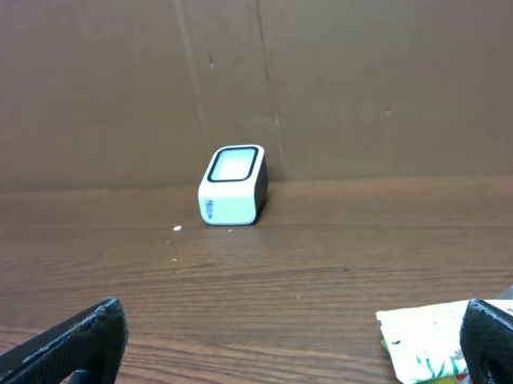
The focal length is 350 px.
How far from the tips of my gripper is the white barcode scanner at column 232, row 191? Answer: Distance from the claw tips to the white barcode scanner at column 232, row 191 is estimated at 42.7 cm.
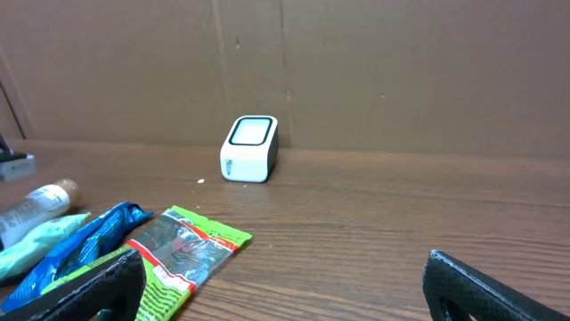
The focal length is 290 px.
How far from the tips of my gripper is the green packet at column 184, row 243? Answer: Distance from the claw tips to the green packet at column 184, row 243 is estimated at 29.8 cm.
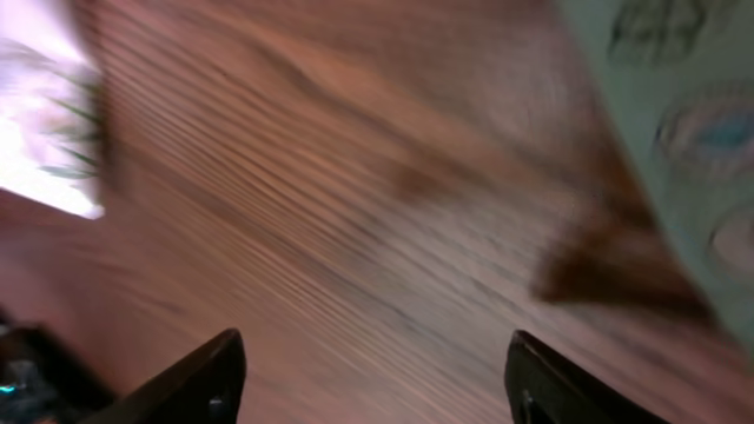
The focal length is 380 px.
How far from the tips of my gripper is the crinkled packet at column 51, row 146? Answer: Distance from the claw tips to the crinkled packet at column 51, row 146 is estimated at 17.0 cm.
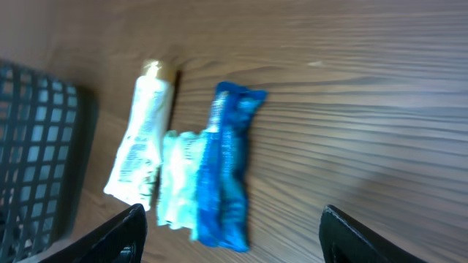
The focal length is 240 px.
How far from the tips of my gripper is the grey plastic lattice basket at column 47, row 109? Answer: Distance from the claw tips to the grey plastic lattice basket at column 47, row 109 is estimated at 44.3 cm.
